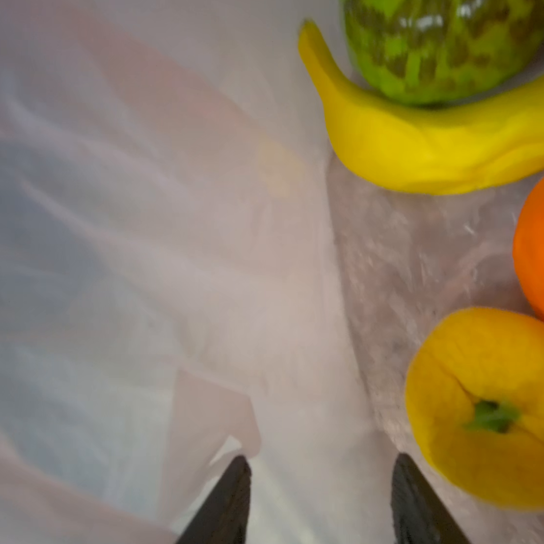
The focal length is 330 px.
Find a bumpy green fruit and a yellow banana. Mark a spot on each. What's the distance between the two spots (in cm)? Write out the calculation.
Bumpy green fruit: at (435, 46), depth: about 11.5 cm
Yellow banana: at (461, 149), depth: about 12.5 cm
Offset in the image plane: about 3.2 cm
Depth offset = 12.5 - 11.5 = 1.0 cm
Distance = sqrt(offset in the image plane^2 + depth offset^2) = sqrt(3.2^2 + 1.0^2) = 3.4 cm
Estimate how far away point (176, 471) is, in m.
0.227
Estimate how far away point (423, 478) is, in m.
0.081
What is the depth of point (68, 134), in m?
0.270
